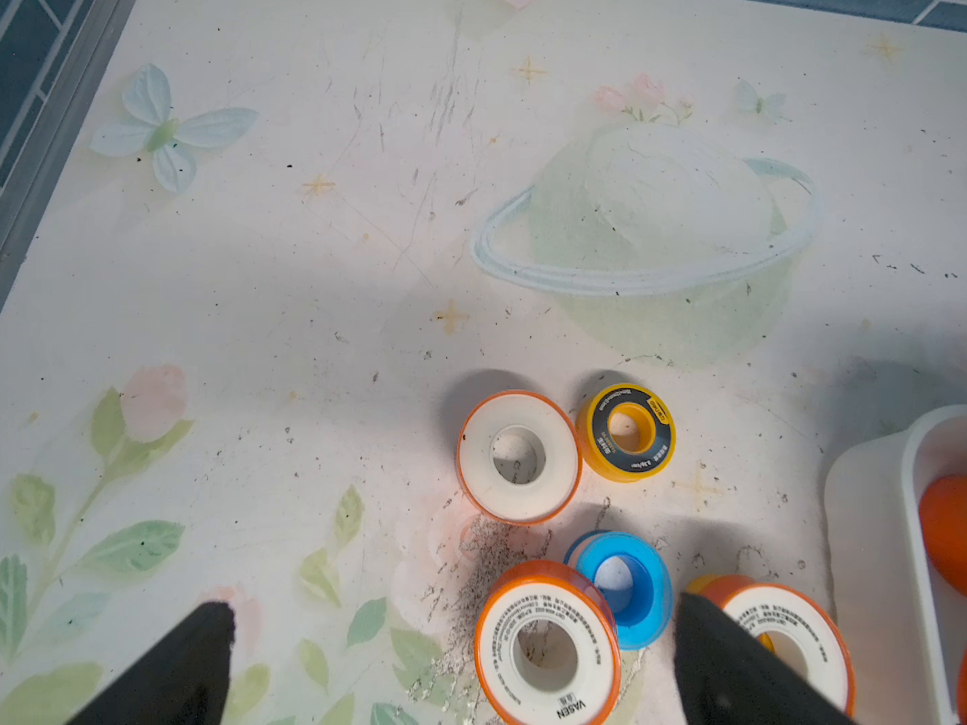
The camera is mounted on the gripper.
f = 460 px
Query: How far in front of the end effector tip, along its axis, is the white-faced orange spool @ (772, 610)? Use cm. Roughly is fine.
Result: 9 cm
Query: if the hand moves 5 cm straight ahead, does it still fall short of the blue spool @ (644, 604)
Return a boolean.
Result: true
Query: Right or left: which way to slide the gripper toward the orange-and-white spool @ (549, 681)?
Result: right
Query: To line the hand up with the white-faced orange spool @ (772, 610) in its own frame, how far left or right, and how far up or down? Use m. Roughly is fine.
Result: 0.16 m to the right, 0.13 m down
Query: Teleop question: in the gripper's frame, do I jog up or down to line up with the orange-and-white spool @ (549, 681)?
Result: down
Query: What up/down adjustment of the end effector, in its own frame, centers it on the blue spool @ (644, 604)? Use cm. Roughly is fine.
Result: 14 cm down
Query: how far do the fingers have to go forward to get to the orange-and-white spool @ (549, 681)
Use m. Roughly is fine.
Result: 0.07 m
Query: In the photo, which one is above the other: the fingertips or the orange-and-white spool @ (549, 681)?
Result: the fingertips
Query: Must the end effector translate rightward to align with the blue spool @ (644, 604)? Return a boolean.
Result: true
